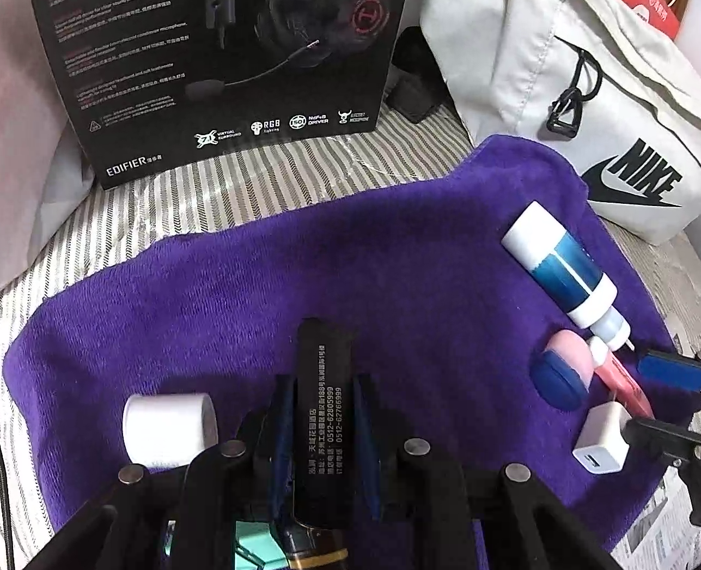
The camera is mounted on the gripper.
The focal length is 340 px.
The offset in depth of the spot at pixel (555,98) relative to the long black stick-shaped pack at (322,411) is 2.2 inches.
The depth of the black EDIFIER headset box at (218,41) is 5.3 inches.
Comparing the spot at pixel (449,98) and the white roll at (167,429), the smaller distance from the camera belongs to the white roll at (167,429).
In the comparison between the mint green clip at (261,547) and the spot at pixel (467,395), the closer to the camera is the mint green clip at (261,547).
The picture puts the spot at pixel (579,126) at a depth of 6.9 inches.
